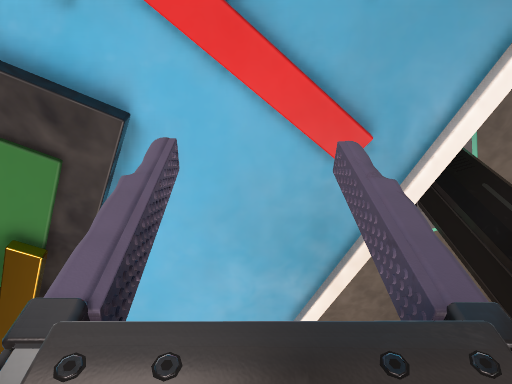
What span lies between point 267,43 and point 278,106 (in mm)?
45

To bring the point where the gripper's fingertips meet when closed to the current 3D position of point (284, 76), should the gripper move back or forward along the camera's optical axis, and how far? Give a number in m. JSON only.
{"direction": "forward", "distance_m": 0.078}

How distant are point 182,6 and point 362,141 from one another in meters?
0.163

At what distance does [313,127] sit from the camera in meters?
0.266

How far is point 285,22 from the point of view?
236mm

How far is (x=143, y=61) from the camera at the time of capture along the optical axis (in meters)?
0.247

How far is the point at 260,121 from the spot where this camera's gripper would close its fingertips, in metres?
0.112

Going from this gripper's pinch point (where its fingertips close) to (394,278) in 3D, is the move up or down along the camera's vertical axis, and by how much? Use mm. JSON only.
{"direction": "down", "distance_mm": 43}

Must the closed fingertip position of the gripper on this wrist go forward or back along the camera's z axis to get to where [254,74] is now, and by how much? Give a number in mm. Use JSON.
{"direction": "forward", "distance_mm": 76}

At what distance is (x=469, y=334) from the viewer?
0.202ft

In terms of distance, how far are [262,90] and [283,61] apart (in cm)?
2.5

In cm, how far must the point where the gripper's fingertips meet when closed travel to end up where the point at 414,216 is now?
8.0

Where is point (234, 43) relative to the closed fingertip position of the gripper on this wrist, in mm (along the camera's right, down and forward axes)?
(-15, -83, 65)

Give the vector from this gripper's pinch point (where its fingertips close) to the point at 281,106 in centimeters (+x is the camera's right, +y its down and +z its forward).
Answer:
(1.8, -4.6, 8.9)

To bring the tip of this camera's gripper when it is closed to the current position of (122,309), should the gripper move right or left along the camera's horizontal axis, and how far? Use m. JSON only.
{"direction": "left", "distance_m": 0.036}

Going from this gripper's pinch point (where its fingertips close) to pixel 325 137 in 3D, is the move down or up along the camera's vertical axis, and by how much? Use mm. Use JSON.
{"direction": "up", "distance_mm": 25}

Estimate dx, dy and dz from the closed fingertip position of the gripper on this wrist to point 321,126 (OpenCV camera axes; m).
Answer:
(0.050, -0.033, 0.098)

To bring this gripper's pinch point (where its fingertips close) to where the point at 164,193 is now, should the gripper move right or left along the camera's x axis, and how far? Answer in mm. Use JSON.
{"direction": "left", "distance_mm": 37}

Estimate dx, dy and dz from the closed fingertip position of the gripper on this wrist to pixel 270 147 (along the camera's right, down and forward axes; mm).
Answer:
(11, -19, 117)

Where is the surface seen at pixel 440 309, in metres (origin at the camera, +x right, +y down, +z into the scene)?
(0.043, 0.027, 0.080)
